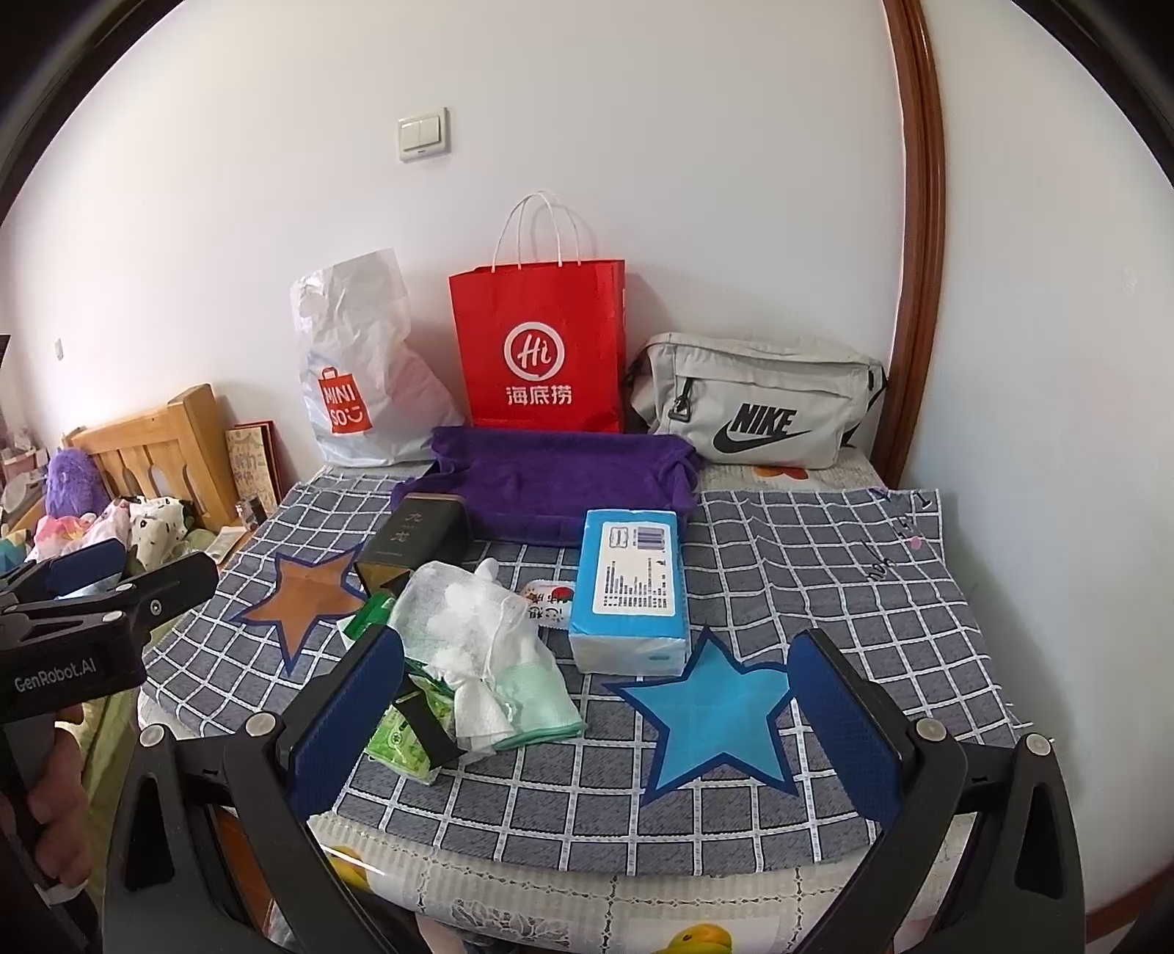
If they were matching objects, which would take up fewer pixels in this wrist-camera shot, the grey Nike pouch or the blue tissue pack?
the grey Nike pouch

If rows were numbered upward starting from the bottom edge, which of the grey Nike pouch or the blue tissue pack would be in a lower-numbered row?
the blue tissue pack

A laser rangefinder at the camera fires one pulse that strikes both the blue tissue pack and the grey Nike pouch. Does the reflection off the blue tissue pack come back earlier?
yes

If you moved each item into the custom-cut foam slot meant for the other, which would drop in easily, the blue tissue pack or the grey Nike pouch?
the blue tissue pack

